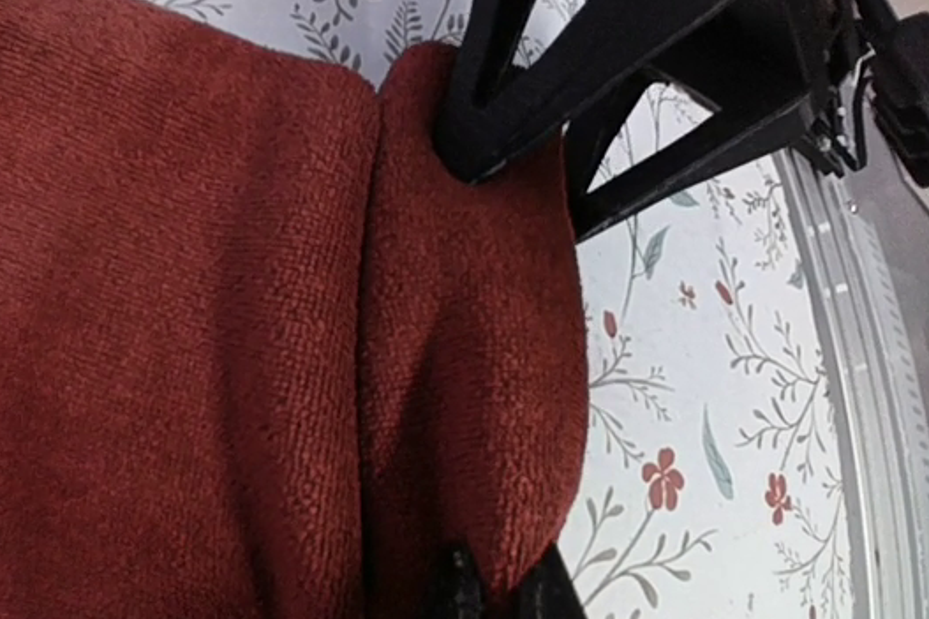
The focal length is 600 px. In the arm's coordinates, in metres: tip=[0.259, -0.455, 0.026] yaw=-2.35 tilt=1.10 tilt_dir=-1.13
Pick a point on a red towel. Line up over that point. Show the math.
Red towel: pixel (258, 360)
Spot straight below the gripper: (433, 566)
Offset right in the image ≈ -0.044 m
Offset up in the image ≈ 0.029 m
Image right, in the arm's axes = (cos(yaw), sin(yaw)) = (cos(-2.35), sin(-2.35)) = (-0.703, -0.711)
Image up, in the arm's axes = (-sin(yaw), cos(yaw)) = (0.711, -0.703)
Move = offset right * image right + offset up * image up = -0.044 * (-0.703, -0.711) + 0.029 * (0.711, -0.703) = (0.052, 0.011) m
Target = tip + move = (0.259, -0.455) + (0.052, 0.011) = (0.311, -0.444) m
Distance to move = sqrt(0.052^2 + 0.011^2) = 0.053 m
Lined up already (within 0.02 m)? 0.053 >= 0.02, so no
